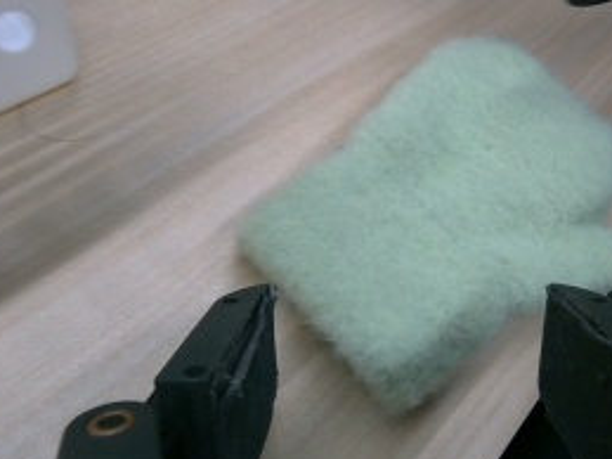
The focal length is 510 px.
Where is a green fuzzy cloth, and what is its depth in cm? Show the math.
Position in the image: (414, 242)
Opposite edges: (367, 120), (533, 310)
Size in the image = √((533 - 367)² + (310 - 120)²) = 252 px
Actual size ≈ 7.2 cm
Distance = focal length × actual size / size in the image = 510 × 7.2 / 252 = 14.6 cm
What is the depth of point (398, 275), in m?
0.13
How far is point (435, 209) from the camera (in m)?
0.14
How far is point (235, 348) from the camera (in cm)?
7.5
